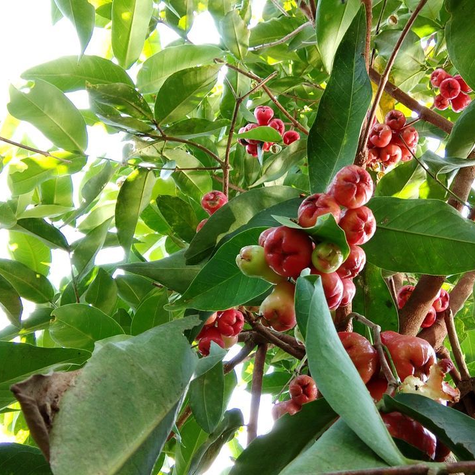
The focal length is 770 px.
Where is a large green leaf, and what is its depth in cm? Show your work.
Position in the image: (339, 370)
Edge pixels: (297, 280), (393, 465)
Apparent size = sqrt((393 - 297)**2 + (465 - 280)**2) = 208 px
True size ~ 14.4 cm
Distance = focal length * true size / apparent size = 770 * 14.4 / 208 = 53.3 cm
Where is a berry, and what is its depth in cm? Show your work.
Position in the image: (280, 307)
Edge pixels: (278, 330), (283, 282)
Apparent size = sqrt((283 - 278)**2 + (330 - 282)**2) = 48 px
True size ~ 4.6 cm
Distance = focal length * true size / apparent size = 770 * 4.6 / 48 = 73.8 cm
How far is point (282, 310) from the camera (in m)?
0.72
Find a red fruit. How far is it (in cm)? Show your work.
Position in the image: (287, 251)
Edge pixels: (280, 225), (297, 276)
Apparent size = sqrt((297 - 280)**2 + (276 - 225)**2) = 54 px
True size ~ 4.7 cm
Distance = focal length * true size / apparent size = 770 * 4.7 / 54 = 67.0 cm
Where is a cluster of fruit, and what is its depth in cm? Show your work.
Position in the image: (310, 253)
Edge pixels: (260, 312), (371, 180)
Apparent size = sqrt((371 - 260)**2 + (312 - 180)**2) = 172 px
True size ~ 15.7 cm
Distance = focal length * true size / apparent size = 770 * 15.7 / 172 = 70.3 cm
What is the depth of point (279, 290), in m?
0.73
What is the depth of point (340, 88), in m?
0.76
